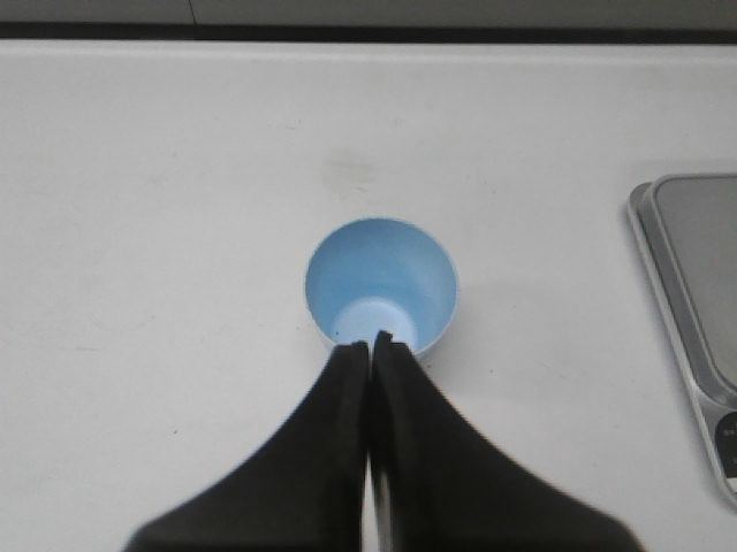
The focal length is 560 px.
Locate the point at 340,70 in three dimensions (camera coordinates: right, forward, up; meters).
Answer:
(-0.023, 0.447, 0.142)

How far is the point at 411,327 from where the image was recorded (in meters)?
0.346

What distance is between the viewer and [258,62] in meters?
0.448

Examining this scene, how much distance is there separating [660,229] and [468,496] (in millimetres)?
329

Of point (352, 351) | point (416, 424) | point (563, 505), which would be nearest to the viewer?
point (563, 505)

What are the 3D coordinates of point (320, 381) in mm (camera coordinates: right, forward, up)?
(-9, 103, -24)

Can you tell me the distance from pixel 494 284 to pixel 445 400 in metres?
0.278

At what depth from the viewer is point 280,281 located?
14.12 inches

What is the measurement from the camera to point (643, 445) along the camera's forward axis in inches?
12.54

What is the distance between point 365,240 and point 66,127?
0.255 meters

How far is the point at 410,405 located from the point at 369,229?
0.207 metres

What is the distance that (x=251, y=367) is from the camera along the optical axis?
1.088 feet

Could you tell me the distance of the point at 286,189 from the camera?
0.392m

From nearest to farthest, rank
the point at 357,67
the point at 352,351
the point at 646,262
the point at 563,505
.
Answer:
the point at 563,505 → the point at 352,351 → the point at 646,262 → the point at 357,67

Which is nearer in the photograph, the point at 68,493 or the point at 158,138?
the point at 68,493

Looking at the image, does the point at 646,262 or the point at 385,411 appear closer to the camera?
the point at 385,411

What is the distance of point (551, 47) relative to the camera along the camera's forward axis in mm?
469

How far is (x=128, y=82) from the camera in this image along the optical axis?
0.432 meters

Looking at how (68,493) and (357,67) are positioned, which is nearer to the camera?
(68,493)

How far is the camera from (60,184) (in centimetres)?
38.7

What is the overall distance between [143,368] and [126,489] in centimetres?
6.5

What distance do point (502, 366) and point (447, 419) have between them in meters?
0.264

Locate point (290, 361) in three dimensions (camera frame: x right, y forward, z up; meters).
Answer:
(-0.047, 0.334, -0.066)
